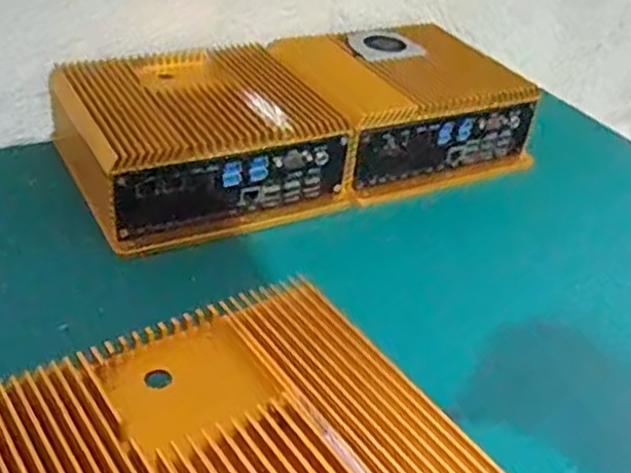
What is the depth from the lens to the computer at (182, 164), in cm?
56.5
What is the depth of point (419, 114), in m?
0.607
